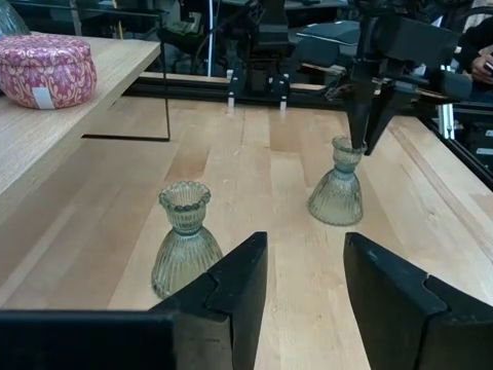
<question>How far off is the pink holder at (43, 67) from the hand's fingertips? Reply in plain English.</question>
<answer>Looks like 22.1 centimetres.</answer>
